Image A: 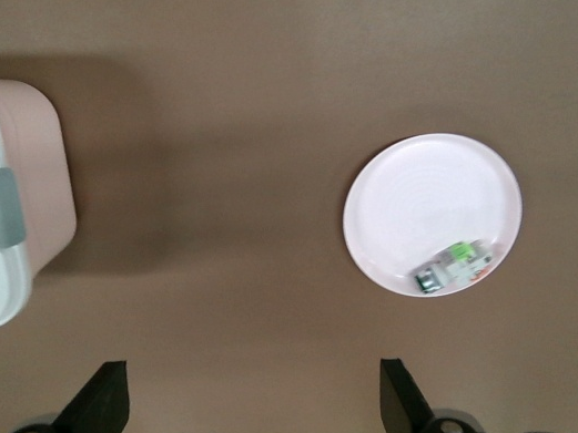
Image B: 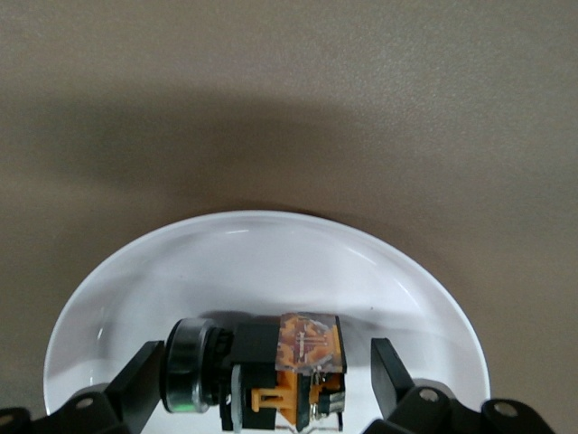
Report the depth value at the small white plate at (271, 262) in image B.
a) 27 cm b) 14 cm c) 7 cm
b
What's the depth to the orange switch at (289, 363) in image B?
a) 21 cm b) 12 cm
b
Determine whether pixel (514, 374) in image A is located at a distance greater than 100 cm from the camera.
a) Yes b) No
b
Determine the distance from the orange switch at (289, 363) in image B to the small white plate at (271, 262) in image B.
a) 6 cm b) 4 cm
b
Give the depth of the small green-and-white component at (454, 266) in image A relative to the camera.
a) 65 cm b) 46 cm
b
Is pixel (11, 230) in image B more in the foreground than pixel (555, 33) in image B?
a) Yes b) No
b
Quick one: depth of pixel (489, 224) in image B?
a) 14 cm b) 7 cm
a
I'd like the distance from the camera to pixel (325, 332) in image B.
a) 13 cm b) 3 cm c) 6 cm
a
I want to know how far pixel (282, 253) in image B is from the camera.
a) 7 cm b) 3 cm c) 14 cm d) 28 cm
c
